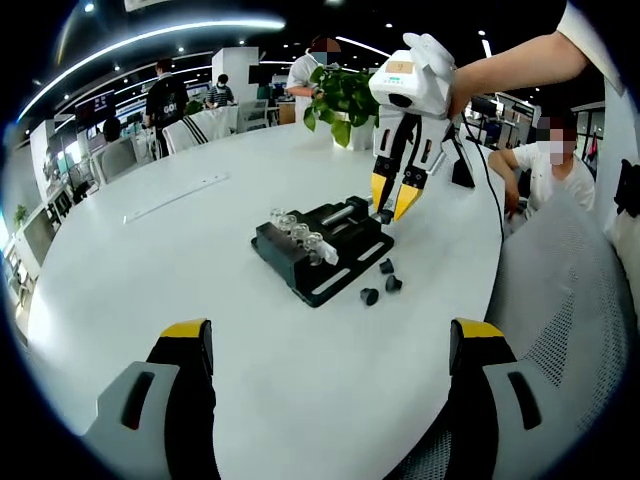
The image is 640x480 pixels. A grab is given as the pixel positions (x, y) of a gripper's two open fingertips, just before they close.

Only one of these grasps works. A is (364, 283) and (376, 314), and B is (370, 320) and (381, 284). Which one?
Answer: A

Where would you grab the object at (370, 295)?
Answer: [[355, 277], [382, 320]]

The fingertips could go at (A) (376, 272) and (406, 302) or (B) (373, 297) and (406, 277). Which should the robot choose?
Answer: A

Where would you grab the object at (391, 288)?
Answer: [[370, 276], [414, 297]]

